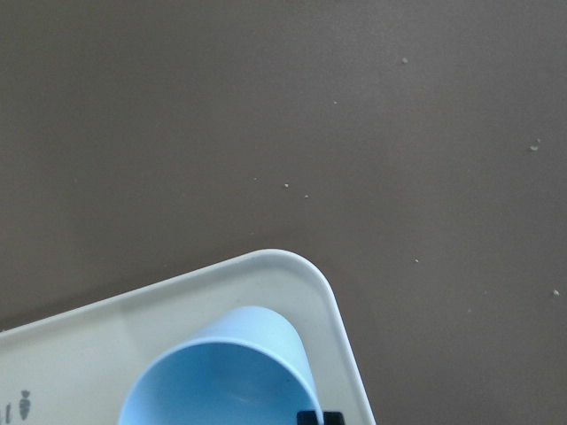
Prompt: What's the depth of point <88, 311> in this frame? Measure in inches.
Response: 9.4 inches

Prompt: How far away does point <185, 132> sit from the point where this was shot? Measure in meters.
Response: 0.242 meters

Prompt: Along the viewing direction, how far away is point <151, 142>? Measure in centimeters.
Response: 24.4 centimeters

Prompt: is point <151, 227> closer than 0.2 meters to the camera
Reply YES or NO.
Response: NO

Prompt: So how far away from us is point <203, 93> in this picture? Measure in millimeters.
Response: 242 millimeters

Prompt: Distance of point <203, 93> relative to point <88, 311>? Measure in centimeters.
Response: 14.4 centimeters

